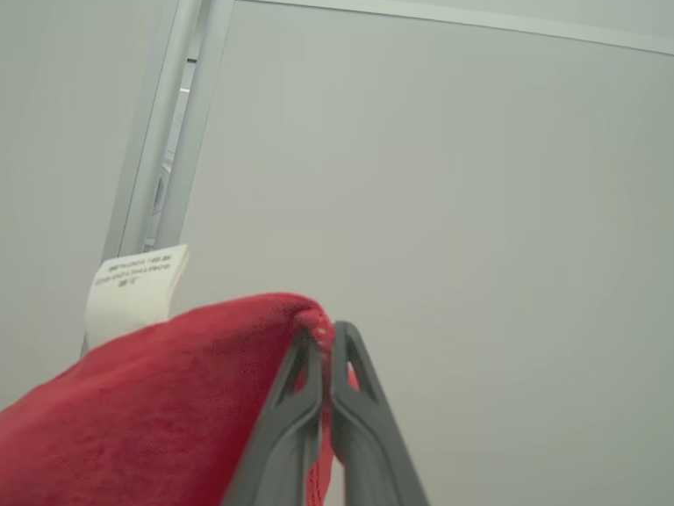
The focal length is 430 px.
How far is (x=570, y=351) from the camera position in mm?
378

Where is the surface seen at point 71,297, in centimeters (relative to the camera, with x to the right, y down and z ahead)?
(-27.9, 4.6, 43.9)

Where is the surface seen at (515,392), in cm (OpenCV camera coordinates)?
(15.9, 12.4, 37.9)

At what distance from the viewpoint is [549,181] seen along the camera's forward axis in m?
0.408

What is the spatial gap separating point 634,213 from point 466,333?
17.9 centimetres

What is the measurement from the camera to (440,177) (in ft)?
1.393

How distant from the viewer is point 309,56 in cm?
46.3

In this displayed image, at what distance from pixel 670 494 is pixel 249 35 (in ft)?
1.898

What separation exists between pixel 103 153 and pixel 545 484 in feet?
1.733

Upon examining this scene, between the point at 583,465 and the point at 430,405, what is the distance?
13.7cm

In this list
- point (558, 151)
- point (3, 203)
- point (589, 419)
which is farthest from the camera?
point (3, 203)

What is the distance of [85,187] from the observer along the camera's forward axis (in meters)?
0.448

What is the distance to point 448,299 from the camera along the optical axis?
0.404 m

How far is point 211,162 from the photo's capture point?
0.462 metres

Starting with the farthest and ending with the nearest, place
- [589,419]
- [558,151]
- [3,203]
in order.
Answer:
[3,203] → [558,151] → [589,419]

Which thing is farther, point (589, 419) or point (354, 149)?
point (354, 149)

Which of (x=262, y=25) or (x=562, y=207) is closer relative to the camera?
(x=562, y=207)

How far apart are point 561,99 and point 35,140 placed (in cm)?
53.5

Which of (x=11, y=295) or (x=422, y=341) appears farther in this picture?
(x=11, y=295)

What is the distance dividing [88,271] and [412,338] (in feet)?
1.101

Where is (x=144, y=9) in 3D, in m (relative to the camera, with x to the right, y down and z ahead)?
(-0.201, -0.253, 0.467)

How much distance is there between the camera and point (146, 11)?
466 millimetres

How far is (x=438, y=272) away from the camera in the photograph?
16.13 inches
